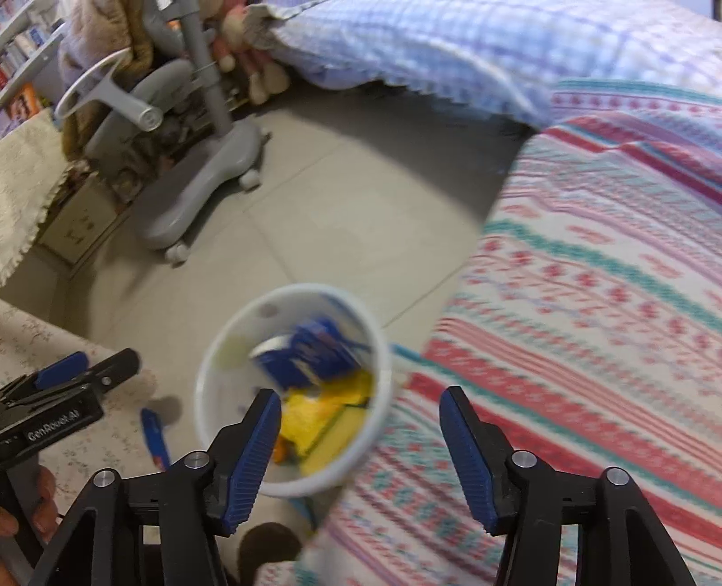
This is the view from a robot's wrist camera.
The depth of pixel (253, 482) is 7.3 centimeters.
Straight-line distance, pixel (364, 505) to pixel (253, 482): 11.5 centimeters.
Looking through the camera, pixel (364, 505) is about 15.4 centimeters away.
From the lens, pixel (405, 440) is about 17.1 centimeters away.
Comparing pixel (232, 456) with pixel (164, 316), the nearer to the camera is pixel (232, 456).
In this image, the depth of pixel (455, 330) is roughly 20.1 centimeters.
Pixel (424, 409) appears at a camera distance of 17.8 centimeters.
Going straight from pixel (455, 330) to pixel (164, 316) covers 89.1 centimeters.
